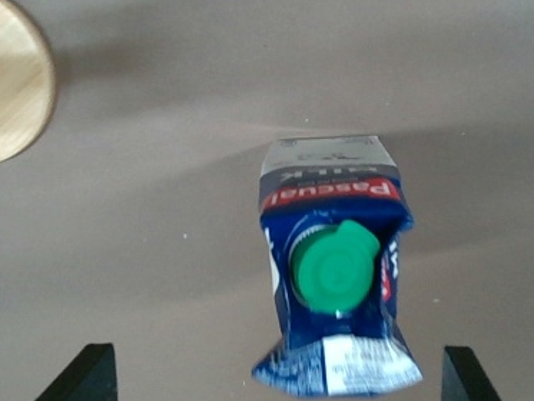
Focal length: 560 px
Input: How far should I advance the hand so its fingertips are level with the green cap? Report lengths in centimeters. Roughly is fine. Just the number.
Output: 4
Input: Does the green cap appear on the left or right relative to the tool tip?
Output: right
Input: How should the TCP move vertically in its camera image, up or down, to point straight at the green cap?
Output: up
